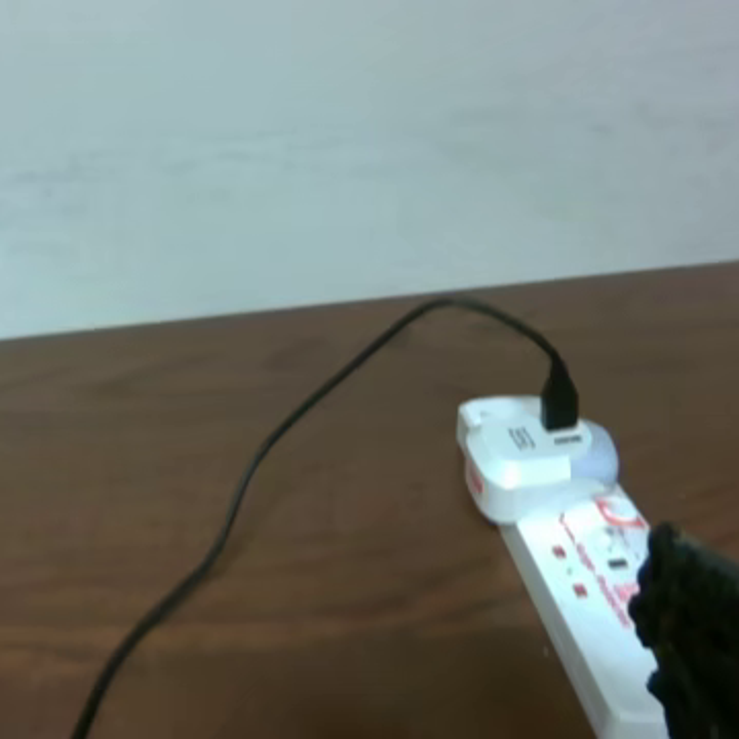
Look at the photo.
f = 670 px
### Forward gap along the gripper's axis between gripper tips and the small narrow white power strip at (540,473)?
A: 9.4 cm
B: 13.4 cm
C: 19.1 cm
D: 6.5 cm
C

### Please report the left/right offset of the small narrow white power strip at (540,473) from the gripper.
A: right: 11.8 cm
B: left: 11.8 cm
A

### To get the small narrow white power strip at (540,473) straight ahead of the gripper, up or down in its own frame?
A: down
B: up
A

